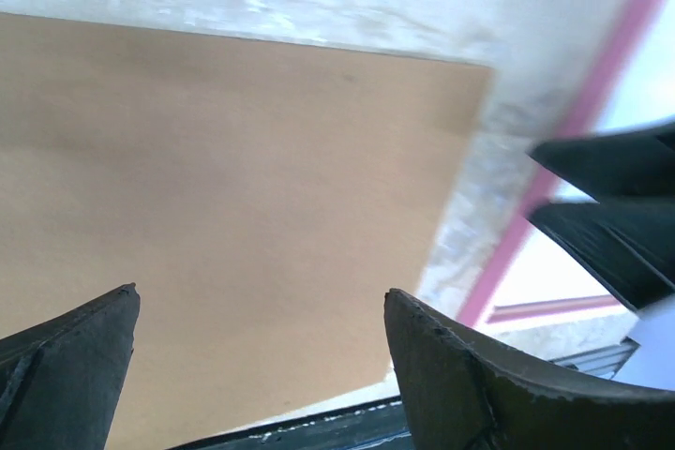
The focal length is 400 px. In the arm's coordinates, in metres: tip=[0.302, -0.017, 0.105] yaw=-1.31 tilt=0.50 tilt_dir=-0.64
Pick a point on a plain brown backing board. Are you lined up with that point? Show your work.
Plain brown backing board: pixel (217, 169)
Where the gripper would land: (198, 187)
Error right in the image ≈ 0.013 m
Error up in the image ≈ 0.009 m
Image right, in the arm's axes = (cos(yaw), sin(yaw)) = (cos(-1.31), sin(-1.31)) = (0.258, -0.966)
Image up, in the arm's axes = (-sin(yaw), cos(yaw)) = (0.966, 0.258)
Move = error right × image right + error up × image up = 0.013 × (0.258, -0.966) + 0.009 × (0.966, 0.258) = (0.012, -0.010) m
Goal = tip + move = (0.302, -0.017) + (0.012, -0.010) = (0.314, -0.027) m
Distance to move = √(0.012² + (-0.010)²) = 0.016 m
Lined up (within 0.02 m)? 0.016 < 0.02, so yes
